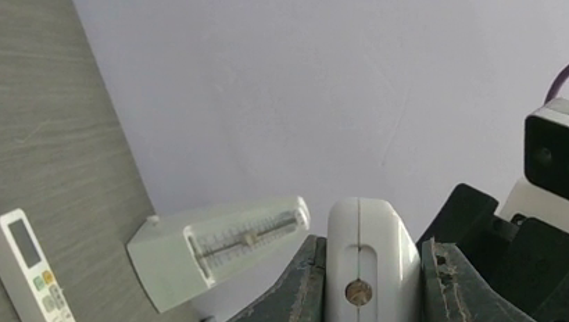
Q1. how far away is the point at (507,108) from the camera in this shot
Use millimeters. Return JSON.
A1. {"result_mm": 807}

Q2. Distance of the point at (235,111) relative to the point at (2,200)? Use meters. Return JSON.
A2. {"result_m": 0.361}

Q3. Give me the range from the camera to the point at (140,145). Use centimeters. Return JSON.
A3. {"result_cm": 86.1}

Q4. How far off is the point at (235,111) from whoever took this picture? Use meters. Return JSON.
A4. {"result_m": 0.846}

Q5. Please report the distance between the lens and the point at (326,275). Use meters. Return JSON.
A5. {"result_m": 0.117}

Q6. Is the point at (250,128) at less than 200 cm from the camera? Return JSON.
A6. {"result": true}

